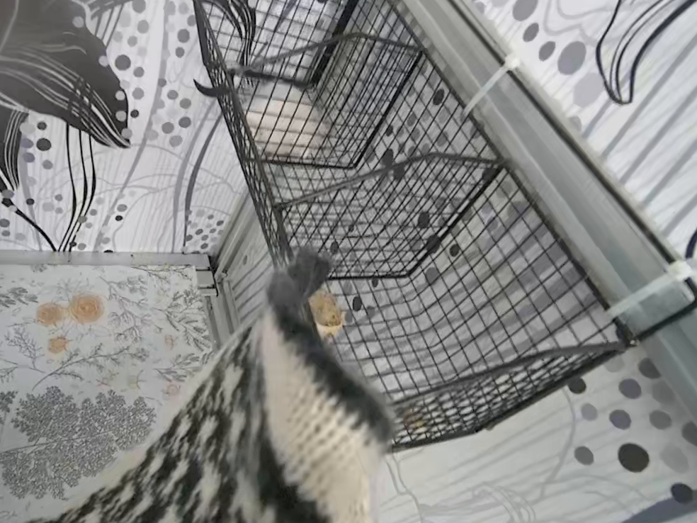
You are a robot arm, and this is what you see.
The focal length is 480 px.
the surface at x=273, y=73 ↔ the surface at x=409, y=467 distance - 377 mm
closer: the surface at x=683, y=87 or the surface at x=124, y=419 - the surface at x=683, y=87
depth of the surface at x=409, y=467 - 440 mm
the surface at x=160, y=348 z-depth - 572 mm
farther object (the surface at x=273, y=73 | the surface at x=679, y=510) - the surface at x=273, y=73
